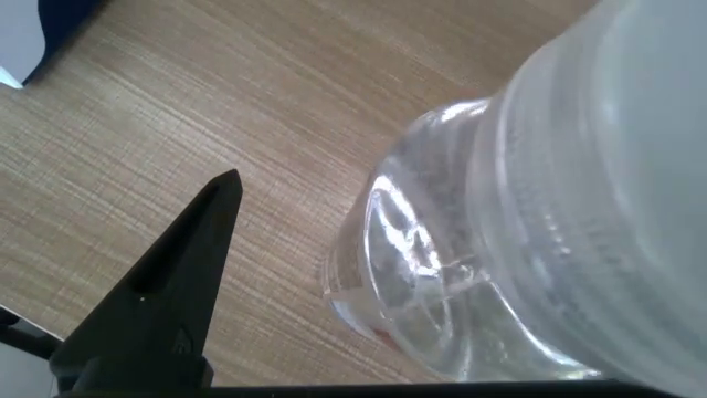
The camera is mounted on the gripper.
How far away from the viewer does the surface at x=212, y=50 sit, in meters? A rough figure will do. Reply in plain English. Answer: From the viewpoint of this photo, the surface at x=212, y=50 is 0.24 m away.
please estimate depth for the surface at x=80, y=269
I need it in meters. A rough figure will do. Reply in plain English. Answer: The distance between the lens and the surface at x=80, y=269 is 0.20 m.
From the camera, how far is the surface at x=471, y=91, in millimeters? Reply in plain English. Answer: The surface at x=471, y=91 has a depth from the camera of 262 mm.
